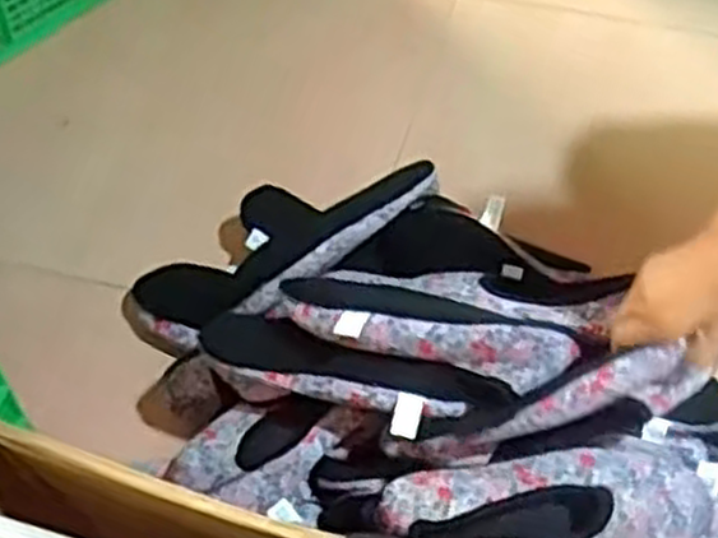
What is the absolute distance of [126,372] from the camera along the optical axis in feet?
3.95

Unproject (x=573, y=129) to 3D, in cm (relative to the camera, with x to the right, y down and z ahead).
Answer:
(27.4, -17.9, 128.4)

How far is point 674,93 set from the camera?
133.0 cm

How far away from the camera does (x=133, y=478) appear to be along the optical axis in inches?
25.56

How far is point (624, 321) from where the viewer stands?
2.544 feet

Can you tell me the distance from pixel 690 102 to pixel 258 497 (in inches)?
31.63

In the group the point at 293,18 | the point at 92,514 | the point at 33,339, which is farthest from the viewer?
the point at 293,18

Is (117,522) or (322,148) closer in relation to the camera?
(117,522)

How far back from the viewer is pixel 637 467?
0.78m

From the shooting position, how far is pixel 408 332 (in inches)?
32.41

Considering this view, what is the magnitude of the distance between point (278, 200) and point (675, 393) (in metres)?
0.49

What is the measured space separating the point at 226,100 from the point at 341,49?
0.17 m

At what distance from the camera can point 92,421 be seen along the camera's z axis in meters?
1.19

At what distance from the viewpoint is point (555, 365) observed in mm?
803

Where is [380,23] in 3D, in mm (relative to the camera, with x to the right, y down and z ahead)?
(30, -325, 1359)

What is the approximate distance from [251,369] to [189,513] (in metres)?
0.23

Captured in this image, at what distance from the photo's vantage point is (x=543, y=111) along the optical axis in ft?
4.26

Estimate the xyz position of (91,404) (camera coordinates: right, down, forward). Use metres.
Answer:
(-0.312, 0.160, 1.195)

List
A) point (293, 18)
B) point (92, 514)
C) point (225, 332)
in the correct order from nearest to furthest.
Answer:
point (92, 514) < point (225, 332) < point (293, 18)

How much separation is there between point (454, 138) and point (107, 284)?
0.46 meters

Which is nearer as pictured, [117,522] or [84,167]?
[117,522]

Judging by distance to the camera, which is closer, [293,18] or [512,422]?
[512,422]

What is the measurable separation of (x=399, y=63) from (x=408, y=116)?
0.09 m
